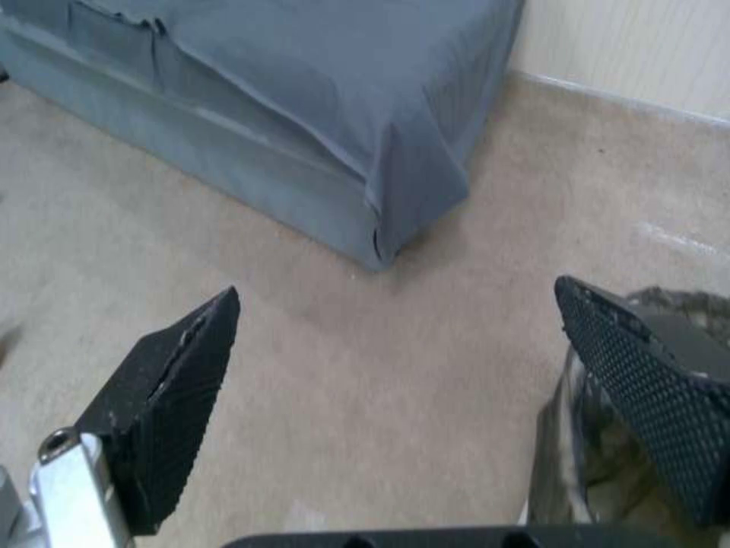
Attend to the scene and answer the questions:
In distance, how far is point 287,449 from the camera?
1.849 ft

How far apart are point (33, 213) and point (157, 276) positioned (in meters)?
0.368

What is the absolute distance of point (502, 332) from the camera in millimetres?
670

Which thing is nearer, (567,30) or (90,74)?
(90,74)

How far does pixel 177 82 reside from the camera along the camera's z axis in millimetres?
660

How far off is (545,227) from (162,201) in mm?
863

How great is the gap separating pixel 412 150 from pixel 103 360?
586 mm

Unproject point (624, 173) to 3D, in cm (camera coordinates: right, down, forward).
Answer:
(63.1, -19.0, 89.8)

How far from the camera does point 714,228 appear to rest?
790 millimetres

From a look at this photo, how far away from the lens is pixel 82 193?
878 millimetres

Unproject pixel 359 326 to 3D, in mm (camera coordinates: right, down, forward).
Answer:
(-10, 65, 683)

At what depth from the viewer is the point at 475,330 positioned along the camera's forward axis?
0.672 metres

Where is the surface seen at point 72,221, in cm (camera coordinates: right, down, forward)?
(-65.4, -9.6, 82.7)

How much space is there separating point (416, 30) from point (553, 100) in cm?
67.6

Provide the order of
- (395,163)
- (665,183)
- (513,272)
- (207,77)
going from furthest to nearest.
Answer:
(665,183)
(513,272)
(207,77)
(395,163)

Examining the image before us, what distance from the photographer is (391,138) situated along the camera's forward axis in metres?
0.495

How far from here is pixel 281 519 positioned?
20.12 inches

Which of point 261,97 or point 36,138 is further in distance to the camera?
point 36,138

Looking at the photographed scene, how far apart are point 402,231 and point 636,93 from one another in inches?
35.80

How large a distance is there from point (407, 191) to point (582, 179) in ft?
1.892

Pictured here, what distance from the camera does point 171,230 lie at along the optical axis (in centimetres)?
81.1

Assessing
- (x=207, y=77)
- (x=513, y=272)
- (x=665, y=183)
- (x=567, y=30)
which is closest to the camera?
(x=207, y=77)
